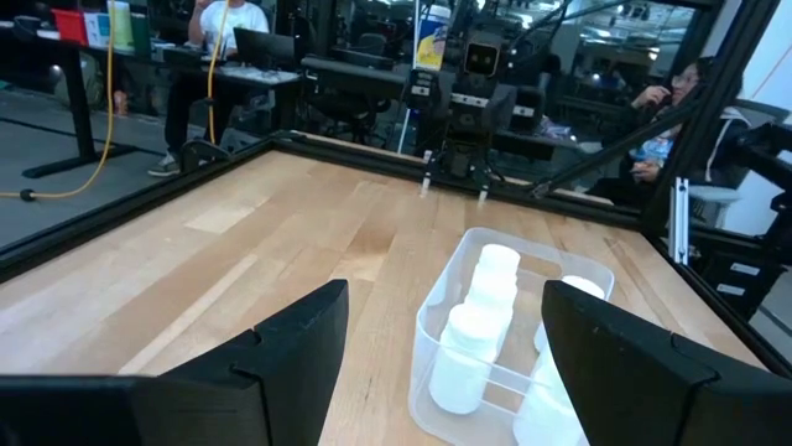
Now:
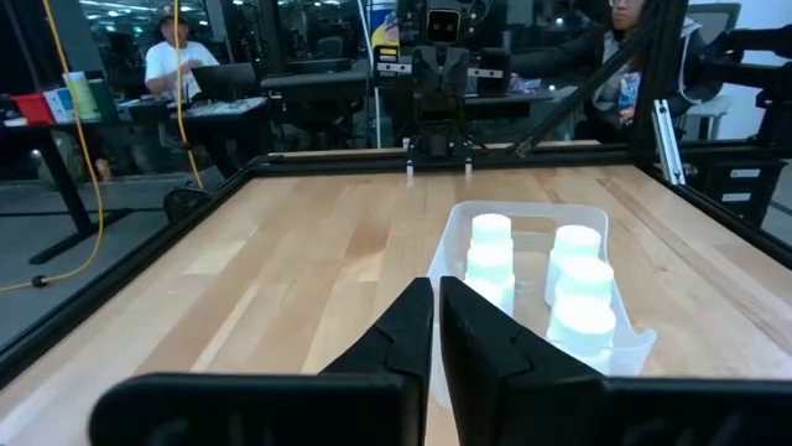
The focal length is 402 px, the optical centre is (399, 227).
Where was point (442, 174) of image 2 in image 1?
[456, 194]
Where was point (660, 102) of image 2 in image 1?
[681, 180]
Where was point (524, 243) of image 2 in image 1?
[526, 282]
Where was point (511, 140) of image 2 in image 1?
[530, 179]
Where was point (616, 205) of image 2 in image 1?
[618, 267]
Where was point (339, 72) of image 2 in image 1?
[379, 70]
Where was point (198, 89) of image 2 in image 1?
[235, 50]
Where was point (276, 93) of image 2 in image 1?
[313, 74]
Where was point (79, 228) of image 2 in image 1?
[81, 153]
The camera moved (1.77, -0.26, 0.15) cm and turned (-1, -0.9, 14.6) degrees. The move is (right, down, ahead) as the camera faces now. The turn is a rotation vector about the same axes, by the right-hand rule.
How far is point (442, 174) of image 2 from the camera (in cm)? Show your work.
Same point in image 1: (456, 194)
Lens distortion: small
With the camera's turn undone = (456, 194) rotated by (1, 0.9, -14.6) degrees = (451, 173)
Parallax in x = 451 - 442 = 9 px, too small to triangulate
Estimated depth ≈ 72.9 cm
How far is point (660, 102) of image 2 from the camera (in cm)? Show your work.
Same point in image 1: (681, 180)
Lens distortion: small
With the camera's turn undone = (681, 180) rotated by (1, 0.9, -14.6) degrees = (669, 101)
Parallax in x = 669 - 660 = 9 px, too small to triangulate
Estimated depth ≈ 66.3 cm
